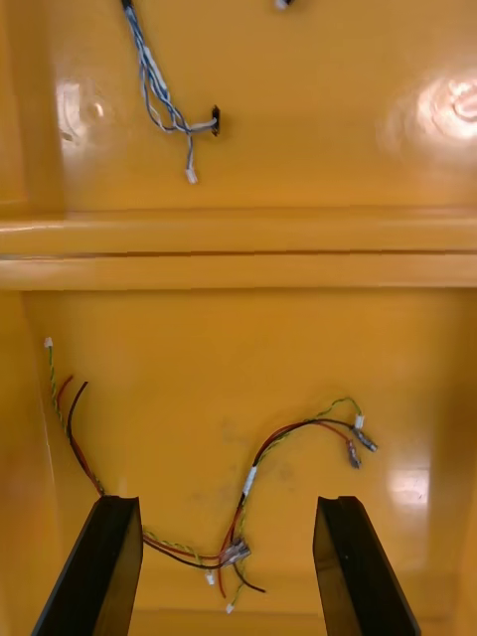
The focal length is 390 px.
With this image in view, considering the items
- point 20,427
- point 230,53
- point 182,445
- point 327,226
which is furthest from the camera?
point 182,445

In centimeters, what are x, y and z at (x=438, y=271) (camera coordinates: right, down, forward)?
(9.3, -2.1, 17.5)

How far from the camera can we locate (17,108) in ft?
0.721

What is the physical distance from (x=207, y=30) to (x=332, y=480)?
0.953 ft

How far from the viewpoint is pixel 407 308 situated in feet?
0.803

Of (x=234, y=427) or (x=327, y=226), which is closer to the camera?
(x=327, y=226)

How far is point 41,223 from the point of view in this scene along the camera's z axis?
0.577 ft

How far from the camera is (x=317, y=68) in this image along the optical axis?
211mm

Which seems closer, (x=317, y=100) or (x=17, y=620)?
(x=317, y=100)

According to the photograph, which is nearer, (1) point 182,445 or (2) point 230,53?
(2) point 230,53

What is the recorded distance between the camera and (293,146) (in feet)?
0.726

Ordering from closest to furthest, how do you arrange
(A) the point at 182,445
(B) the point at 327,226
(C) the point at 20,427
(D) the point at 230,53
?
1. (B) the point at 327,226
2. (D) the point at 230,53
3. (C) the point at 20,427
4. (A) the point at 182,445

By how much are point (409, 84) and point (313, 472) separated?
0.813ft

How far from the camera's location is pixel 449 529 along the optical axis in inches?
11.26

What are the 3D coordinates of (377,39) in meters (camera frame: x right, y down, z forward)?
(0.078, -0.148, 0.206)

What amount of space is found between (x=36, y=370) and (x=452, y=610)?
1.180ft

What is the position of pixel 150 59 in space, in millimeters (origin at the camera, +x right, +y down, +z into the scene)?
(-43, -139, 209)

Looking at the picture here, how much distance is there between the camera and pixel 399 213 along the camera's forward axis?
8.00 inches

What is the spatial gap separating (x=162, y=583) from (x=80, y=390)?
172 millimetres

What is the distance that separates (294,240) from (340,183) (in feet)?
0.252

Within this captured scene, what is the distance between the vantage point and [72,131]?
22.3cm

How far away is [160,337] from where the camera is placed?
25.3 centimetres
